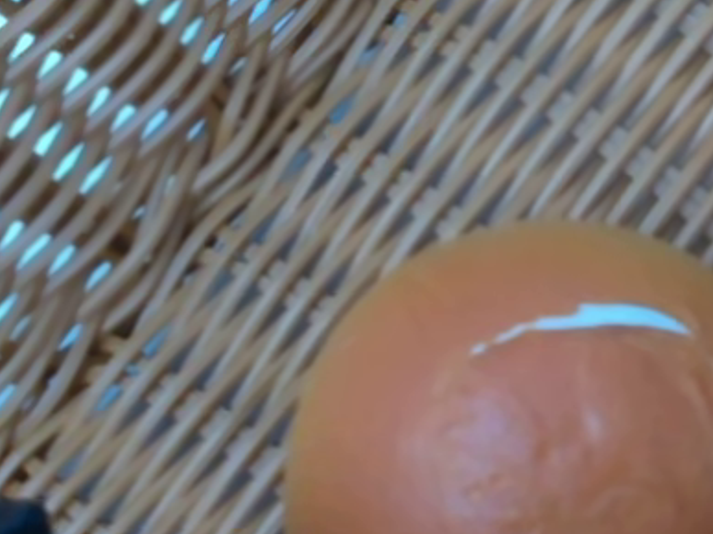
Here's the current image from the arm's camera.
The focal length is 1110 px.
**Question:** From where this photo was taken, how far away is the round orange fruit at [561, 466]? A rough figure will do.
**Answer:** About 4 inches.

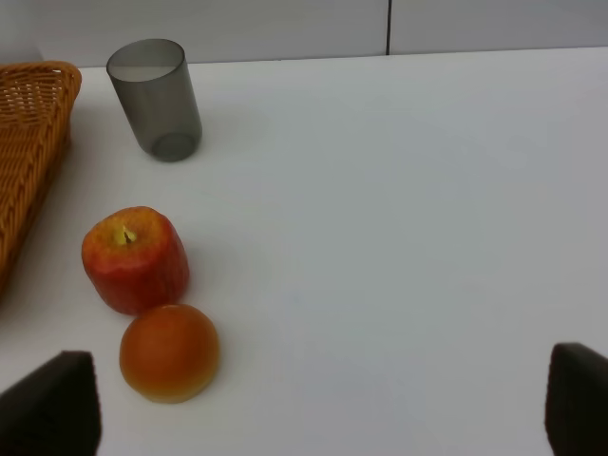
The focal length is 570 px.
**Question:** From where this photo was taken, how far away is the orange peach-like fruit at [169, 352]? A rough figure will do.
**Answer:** About 14 inches.

